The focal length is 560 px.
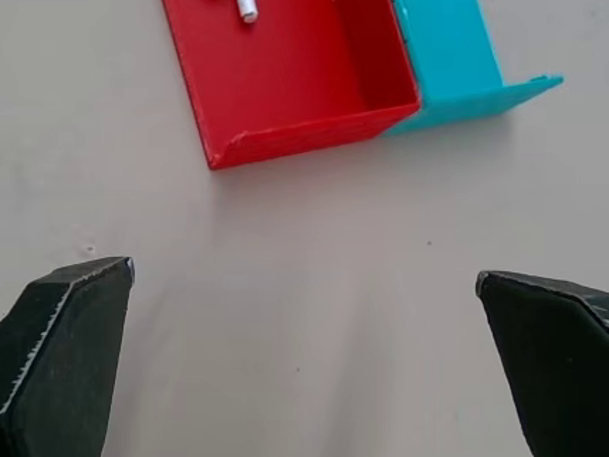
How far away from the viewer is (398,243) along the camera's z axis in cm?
21.7

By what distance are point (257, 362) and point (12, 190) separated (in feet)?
0.312

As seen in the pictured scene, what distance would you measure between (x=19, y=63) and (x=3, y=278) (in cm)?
7.1

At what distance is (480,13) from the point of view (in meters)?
0.253

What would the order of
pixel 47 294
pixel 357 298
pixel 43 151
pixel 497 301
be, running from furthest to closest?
pixel 357 298 > pixel 43 151 > pixel 497 301 > pixel 47 294

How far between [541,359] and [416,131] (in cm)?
16.0

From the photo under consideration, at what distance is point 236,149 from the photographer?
17.9 cm

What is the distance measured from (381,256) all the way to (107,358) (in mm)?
140

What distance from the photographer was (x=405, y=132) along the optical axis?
231 millimetres

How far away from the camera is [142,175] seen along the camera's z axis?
18.5cm

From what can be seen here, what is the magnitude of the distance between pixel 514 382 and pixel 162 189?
12.9 centimetres

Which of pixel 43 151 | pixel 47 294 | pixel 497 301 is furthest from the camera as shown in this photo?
pixel 43 151

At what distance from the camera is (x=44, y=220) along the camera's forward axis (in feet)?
0.555

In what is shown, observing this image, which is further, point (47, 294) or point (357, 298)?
point (357, 298)

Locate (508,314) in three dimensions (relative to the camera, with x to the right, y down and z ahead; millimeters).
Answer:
(34, 14, 95)

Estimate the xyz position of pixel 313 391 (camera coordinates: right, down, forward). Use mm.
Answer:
(3, 56, 190)

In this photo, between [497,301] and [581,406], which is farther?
[497,301]

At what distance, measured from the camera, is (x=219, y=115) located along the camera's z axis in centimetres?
19.8

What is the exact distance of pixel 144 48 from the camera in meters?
0.195

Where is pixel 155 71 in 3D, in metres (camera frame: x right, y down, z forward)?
(-0.052, -0.055, 0.195)

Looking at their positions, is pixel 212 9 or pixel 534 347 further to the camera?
pixel 212 9

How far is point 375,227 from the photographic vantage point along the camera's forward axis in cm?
21.5

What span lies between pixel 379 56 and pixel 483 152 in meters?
0.067
